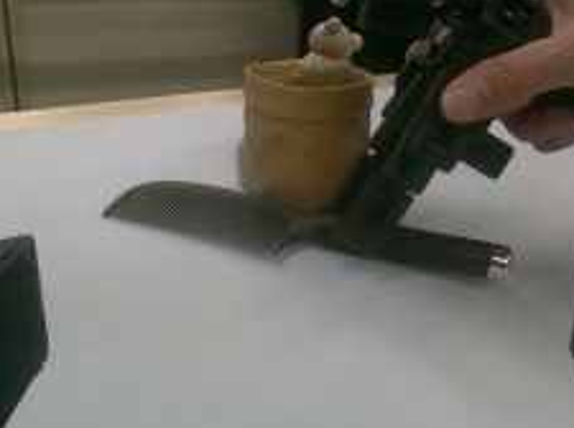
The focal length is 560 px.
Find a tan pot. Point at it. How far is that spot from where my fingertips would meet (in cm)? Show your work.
Where the fingertips would meet: at (300, 256), depth ~ 11.4 cm
Tan pot: at (304, 128), depth ~ 31.1 cm
Ahead = object depth - fingertip depth = 31.1 - 11.4 = 19.7 cm
Right of the fingertips ~ 1.9 cm
Down from the fingertips ~ -5.9 cm
Distance = sqrt(ahead**2 + right**2 + down**2) = sqrt(19.7**2 + 1.9**2 + (-5.9)**2) = 20.7 cm
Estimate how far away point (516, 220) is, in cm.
35.7
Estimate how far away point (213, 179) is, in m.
0.37
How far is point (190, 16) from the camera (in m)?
1.66
